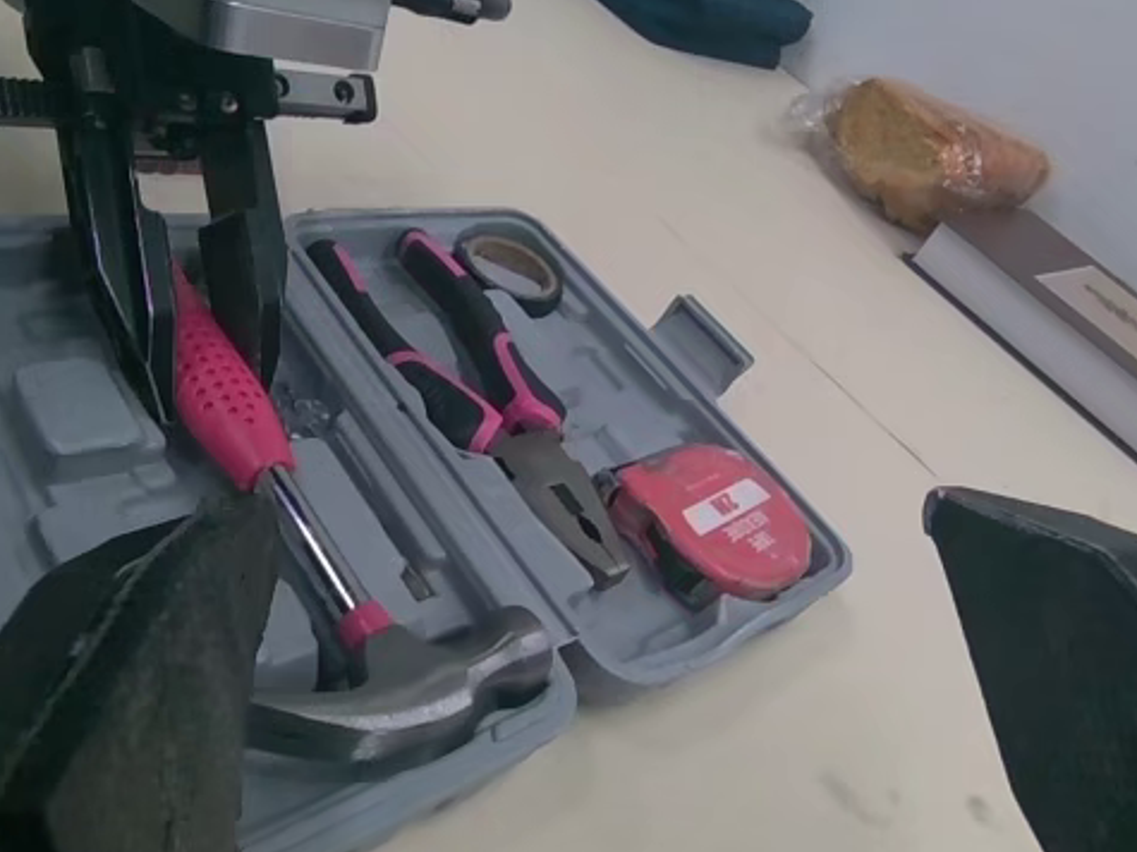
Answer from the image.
Does the tape measure located at (702, 510) measure less than 3 inches from side to side? Reply YES or NO.
YES
